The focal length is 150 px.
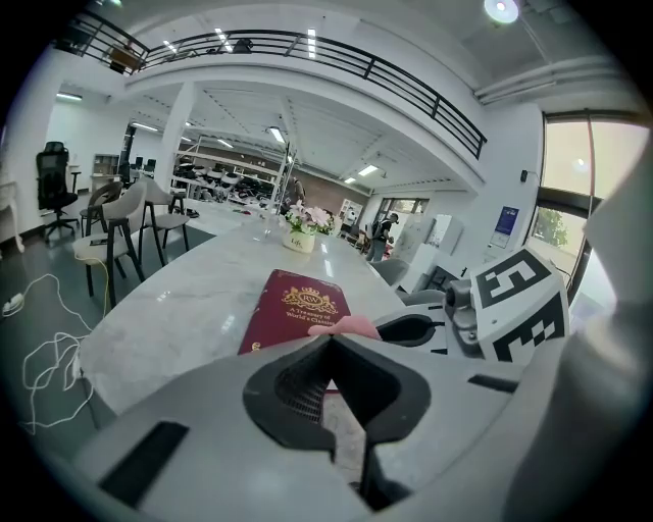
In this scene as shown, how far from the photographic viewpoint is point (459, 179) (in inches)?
86.22

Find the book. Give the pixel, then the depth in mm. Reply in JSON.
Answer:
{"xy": [297, 312], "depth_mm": 229}

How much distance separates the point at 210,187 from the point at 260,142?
3.813 feet

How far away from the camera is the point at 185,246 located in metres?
1.492

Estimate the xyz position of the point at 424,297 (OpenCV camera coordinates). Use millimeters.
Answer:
(444, 173, 621)

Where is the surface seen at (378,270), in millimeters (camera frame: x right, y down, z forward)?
(381, 86, 1120)

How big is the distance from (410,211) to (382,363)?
4971mm

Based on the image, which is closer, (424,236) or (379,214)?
(424,236)

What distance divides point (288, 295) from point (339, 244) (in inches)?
31.84

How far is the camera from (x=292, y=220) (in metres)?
0.549

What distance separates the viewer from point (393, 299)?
0.510 m

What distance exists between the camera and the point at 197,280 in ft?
0.823

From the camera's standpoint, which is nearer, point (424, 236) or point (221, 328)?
point (221, 328)

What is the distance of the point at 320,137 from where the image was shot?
326.0cm

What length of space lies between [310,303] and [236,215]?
9.132 feet

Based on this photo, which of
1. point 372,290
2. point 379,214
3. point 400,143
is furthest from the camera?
point 379,214

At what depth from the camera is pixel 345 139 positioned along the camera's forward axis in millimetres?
3027

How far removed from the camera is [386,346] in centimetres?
8.3
